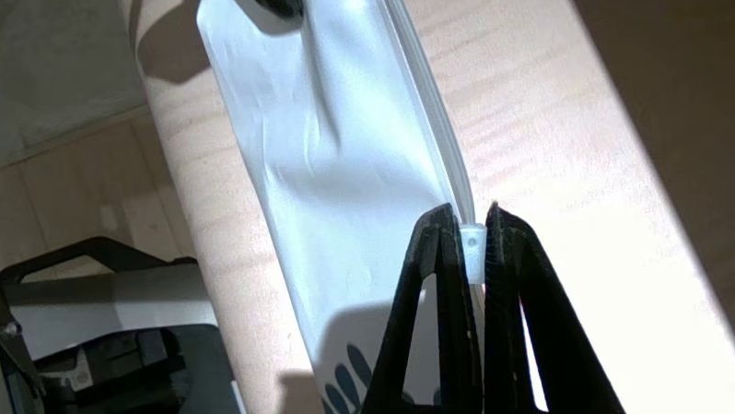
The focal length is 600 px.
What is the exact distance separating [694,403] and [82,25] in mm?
1314

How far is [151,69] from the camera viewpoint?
0.973 feet

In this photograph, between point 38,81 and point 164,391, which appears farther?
point 38,81

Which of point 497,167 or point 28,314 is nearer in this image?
point 497,167

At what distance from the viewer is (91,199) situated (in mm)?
1135

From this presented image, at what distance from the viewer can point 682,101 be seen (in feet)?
0.899

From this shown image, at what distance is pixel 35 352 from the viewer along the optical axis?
2.569 ft

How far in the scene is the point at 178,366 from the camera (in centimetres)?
80.0

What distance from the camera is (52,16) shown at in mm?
1265

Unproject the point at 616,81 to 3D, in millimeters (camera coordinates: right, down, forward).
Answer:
(120, -61, 278)

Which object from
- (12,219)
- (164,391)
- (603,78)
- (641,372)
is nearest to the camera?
(641,372)

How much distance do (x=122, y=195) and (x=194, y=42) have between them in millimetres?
917

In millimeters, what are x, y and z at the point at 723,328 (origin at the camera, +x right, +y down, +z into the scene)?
(156, 53, 243)

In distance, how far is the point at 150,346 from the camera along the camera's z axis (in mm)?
813

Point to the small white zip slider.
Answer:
[474,245]

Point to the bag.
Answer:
[316, 124]

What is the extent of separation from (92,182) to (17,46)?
13.56 inches

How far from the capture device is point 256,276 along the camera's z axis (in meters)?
0.260

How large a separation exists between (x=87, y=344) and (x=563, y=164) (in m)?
0.722
